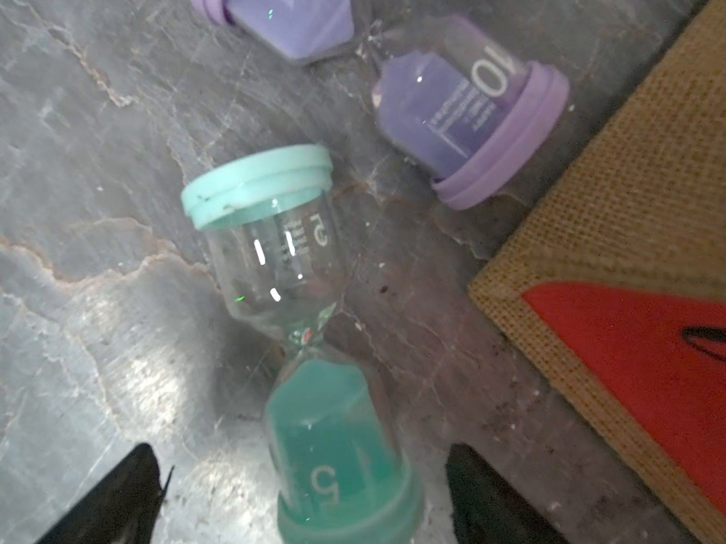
1. Checking: how far is the point at column 543, row 275 from my camera right now, in centimetres?
Maybe 12.4 cm.
2. Could you figure out which of the point at column 629, row 124 and the teal hourglass near column 332, row 456 is farther away?
The point at column 629, row 124 is deeper.
3. Estimate depth: the point at column 213, row 208. Answer in centimetres.
That's 8.3 cm.
